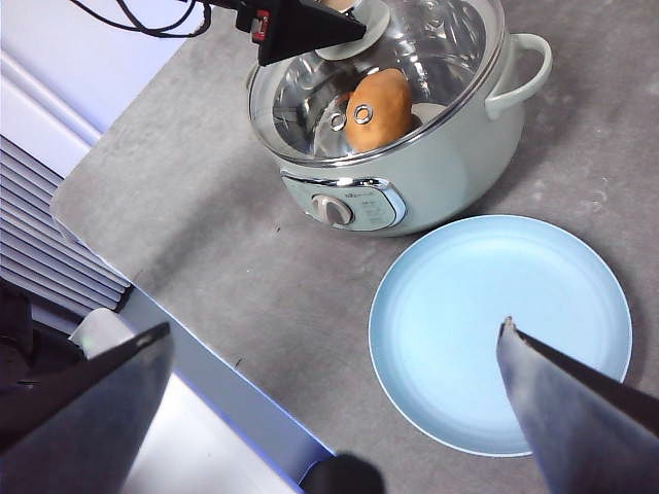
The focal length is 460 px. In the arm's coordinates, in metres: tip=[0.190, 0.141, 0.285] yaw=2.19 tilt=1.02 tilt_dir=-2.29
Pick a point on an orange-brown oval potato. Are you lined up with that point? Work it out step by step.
Orange-brown oval potato: pixel (377, 107)
Spot straight below the gripper: (467, 480)
Gap right in the image ≈ -0.021 m
Gap up in the image ≈ 0.293 m
Image right, in the arm's axes = (cos(yaw), sin(yaw)) = (cos(2.19), sin(2.19)) = (-0.580, 0.814)
Image up, in the arm's axes = (-sin(yaw), cos(yaw)) = (-0.814, -0.580)
Move = gap right × image right + gap up × image up = -0.021 × (-0.580, 0.814) + 0.293 × (-0.814, -0.580) = (-0.226, -0.187) m
Target = tip + move = (0.190, 0.141) + (-0.226, -0.187) = (-0.036, -0.046) m
Distance to move = √((-0.226)² + (-0.187)²) = 0.293 m
Lined up (within 0.02 m)? 0.293 ≥ 0.02, so no
